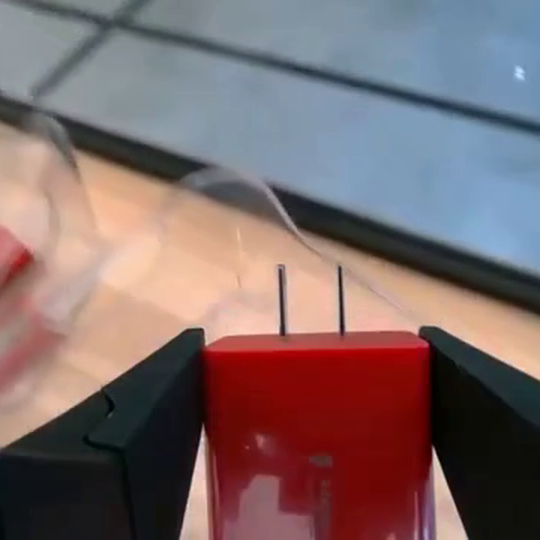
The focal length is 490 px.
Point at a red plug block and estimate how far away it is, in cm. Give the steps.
Position in the image: (318, 396)
Edges: (207, 439), (429, 434)
Apparent size = √((429 − 207)² + (439 − 434)²) = 222 px
Real size ≈ 4.3 cm
Distance = focal length × real size / apparent size = 490 × 4.3 / 222 = 9.5 cm
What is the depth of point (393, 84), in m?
1.805
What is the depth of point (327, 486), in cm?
9.3
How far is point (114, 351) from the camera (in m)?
0.324
